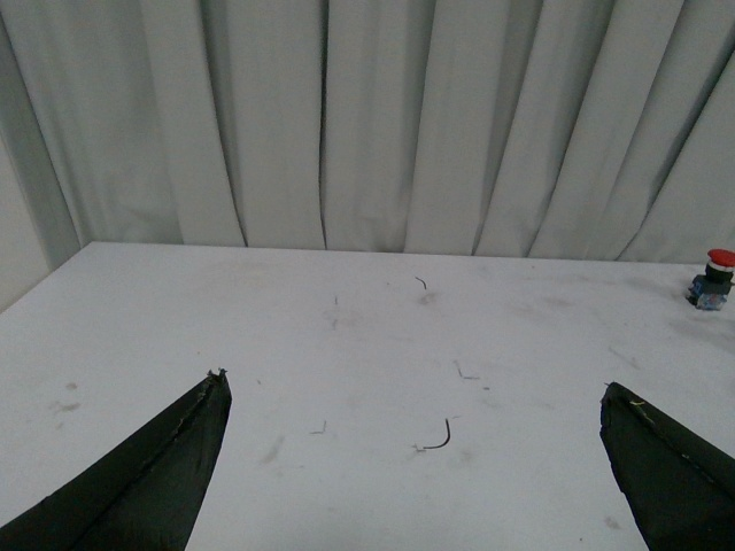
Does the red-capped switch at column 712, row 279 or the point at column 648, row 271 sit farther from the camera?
The point at column 648, row 271
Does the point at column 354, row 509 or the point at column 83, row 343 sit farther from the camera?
The point at column 83, row 343
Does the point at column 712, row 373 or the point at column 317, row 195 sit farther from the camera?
The point at column 317, row 195
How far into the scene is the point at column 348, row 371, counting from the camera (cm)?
48.1 cm
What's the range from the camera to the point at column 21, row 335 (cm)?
51.1 cm
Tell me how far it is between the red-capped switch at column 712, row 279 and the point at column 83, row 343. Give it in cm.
77.1 cm
